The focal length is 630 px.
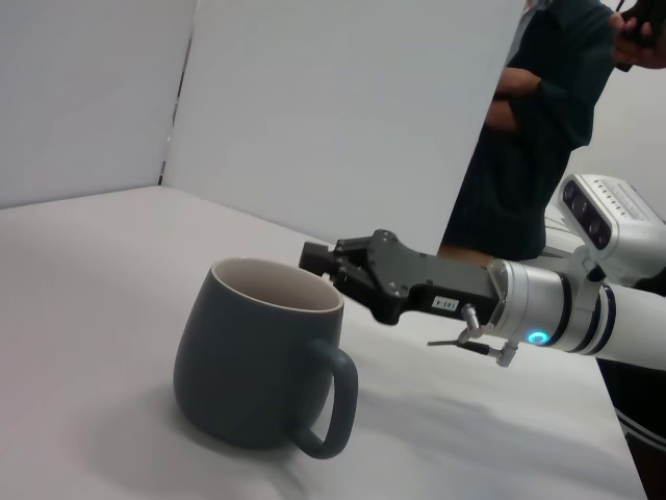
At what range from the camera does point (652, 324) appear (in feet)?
1.399

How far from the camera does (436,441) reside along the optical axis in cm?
42.9

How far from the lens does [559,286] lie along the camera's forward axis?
427mm

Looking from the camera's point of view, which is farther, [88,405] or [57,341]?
[57,341]

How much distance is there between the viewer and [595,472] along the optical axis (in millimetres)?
452

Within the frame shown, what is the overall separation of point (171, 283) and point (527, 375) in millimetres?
338

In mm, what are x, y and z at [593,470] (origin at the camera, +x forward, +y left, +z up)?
(454, -190, -154)

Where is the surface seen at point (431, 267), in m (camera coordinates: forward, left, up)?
(0.445, -0.074, -0.010)

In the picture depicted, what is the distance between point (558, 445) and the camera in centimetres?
47.5

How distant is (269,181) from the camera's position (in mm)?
868

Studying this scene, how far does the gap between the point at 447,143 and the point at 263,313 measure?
51.3 centimetres

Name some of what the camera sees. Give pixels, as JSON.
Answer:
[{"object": "person", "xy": [542, 115]}]

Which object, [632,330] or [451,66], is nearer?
[632,330]

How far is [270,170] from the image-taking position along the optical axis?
0.864m

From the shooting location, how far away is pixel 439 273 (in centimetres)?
43.9

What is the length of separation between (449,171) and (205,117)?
0.341 m

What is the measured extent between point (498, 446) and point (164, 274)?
321 millimetres

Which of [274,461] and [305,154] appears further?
[305,154]
